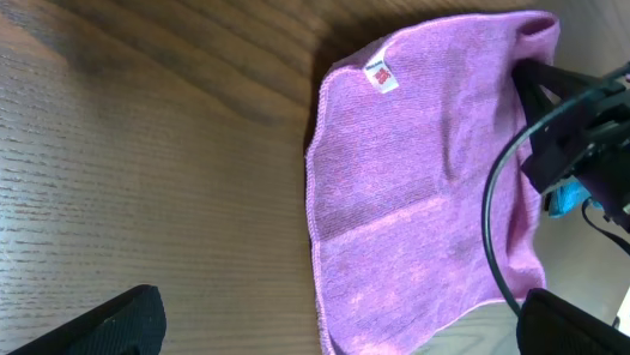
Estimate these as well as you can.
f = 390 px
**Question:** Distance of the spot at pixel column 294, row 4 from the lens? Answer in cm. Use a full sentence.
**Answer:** In this image, the depth of the spot at pixel column 294, row 4 is roughly 21 centimetres.

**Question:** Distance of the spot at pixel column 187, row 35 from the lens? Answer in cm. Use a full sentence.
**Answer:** In this image, the depth of the spot at pixel column 187, row 35 is roughly 18 centimetres.

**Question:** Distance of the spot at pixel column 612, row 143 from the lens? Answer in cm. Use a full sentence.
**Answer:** In this image, the depth of the spot at pixel column 612, row 143 is roughly 25 centimetres.

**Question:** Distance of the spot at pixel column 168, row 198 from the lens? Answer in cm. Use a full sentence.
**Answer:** In this image, the depth of the spot at pixel column 168, row 198 is roughly 20 centimetres.

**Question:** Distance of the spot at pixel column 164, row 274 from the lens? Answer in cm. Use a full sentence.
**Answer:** In this image, the depth of the spot at pixel column 164, row 274 is roughly 22 centimetres.

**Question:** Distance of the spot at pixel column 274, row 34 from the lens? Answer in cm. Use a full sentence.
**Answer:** In this image, the depth of the spot at pixel column 274, row 34 is roughly 21 centimetres.

